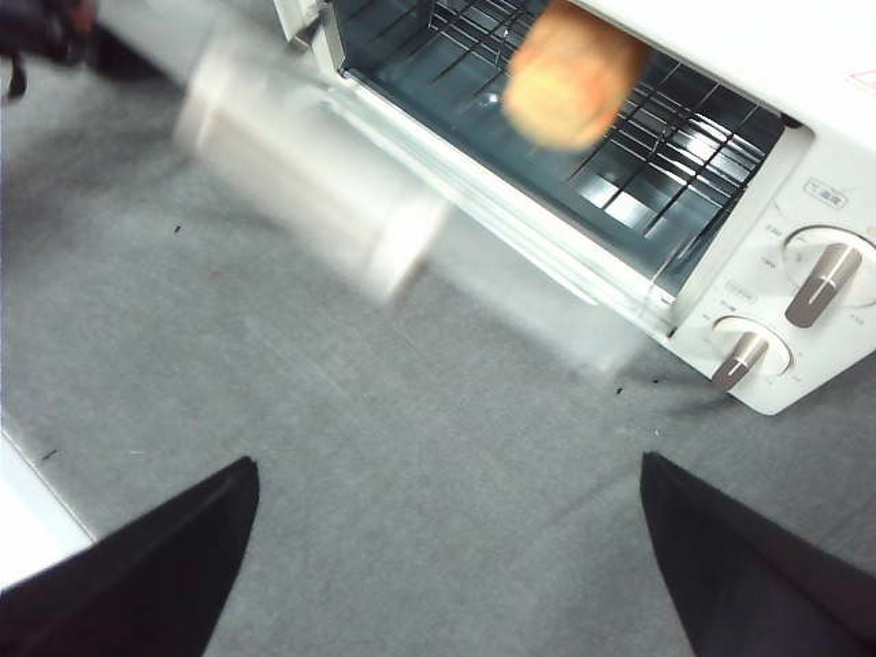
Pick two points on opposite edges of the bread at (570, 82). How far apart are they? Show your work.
Real span ≈ 5.3 cm
Opposite edges: (518, 52), (619, 110)
Span in the image = √((619 - 518)² + (110 - 52)²) = 116 px
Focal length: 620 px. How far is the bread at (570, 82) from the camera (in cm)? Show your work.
Depth = focal length × real span / span in the image = 620 × 5.3 / 116 = 28.3 cm
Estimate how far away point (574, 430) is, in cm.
35.6
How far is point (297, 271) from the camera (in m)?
0.405
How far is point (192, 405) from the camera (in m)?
0.370
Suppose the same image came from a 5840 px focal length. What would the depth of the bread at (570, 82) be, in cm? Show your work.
Depth = focal length × real span / span in the image = 5840 × 5.3 / 116 = 266.8 cm
